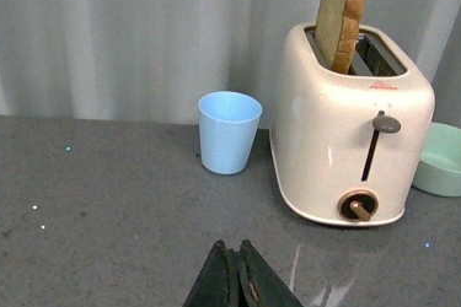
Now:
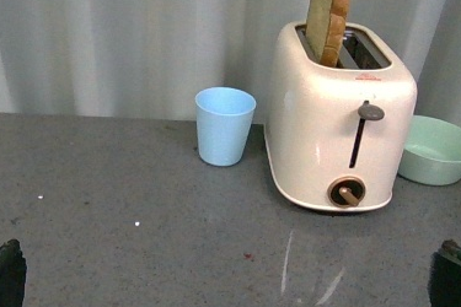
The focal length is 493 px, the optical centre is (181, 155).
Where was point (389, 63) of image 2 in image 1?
[404, 69]
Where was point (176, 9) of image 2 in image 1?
[178, 9]
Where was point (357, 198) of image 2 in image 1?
[368, 212]
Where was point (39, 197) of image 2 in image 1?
[34, 207]
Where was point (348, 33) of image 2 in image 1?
[360, 36]
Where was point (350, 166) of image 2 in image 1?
[363, 179]
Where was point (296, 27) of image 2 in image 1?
[305, 29]
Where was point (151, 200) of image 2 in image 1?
[151, 211]
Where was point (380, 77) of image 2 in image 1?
[396, 86]
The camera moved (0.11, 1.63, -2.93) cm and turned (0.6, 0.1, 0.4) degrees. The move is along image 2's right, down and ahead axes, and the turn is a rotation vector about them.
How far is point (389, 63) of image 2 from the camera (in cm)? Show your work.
Match in image 1: (404, 69)
Lens distortion: small
Without the rotation = (404, 69) rotated by (-0.6, -0.1, -0.4) degrees = (402, 73)
Shift in x = 402 - 389 = 13 px
Pixels from centre = 402 - 181 = 221 px
Depth = (focal length × move right - pixels from centre × move ahead) / shift = (493 × 0.11 - 221 × (-2.93)) / 13 = (54.23 - (-647.53)) / 13 = 701.76 / 13 = 54.0 cm
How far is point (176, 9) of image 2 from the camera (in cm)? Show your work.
Match in image 1: (178, 9)
Lens distortion: small
Without the rotation = (178, 9) rotated by (-0.6, -0.1, -0.4) degrees = (176, 15)
Shift in y = 15 - 9 = 6 px, too small to triangulate
Depth by eye ≈ 66.1 cm
